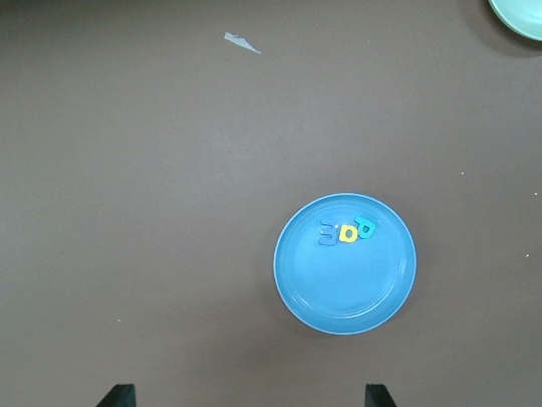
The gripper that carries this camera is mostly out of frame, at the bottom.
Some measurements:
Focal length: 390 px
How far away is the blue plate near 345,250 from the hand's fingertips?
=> 40.6 cm
